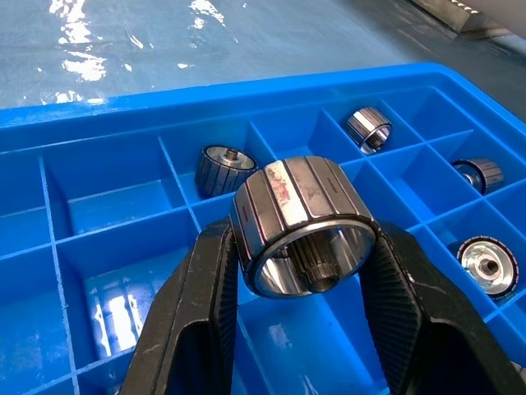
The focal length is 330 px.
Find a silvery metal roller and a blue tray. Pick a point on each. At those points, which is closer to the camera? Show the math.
Silvery metal roller: pixel (367, 127), depth ≈ 21.7 cm
Blue tray: pixel (103, 210), depth ≈ 17.0 cm
Compare the depths: 17.0 < 21.7
Closer: blue tray
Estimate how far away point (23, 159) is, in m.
0.140
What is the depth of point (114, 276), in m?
0.153
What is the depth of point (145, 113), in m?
0.153
